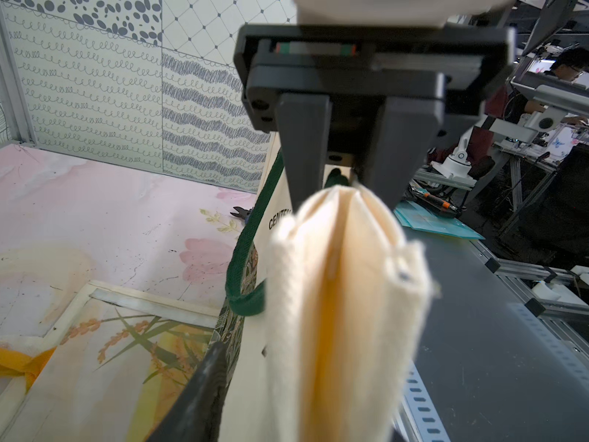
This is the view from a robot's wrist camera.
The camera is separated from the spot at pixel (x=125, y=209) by 47.1cm.
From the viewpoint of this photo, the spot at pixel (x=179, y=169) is 68.8cm away.
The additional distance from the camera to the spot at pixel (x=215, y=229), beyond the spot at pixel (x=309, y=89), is 41.7cm.
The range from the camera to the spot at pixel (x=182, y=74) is 55.8cm.
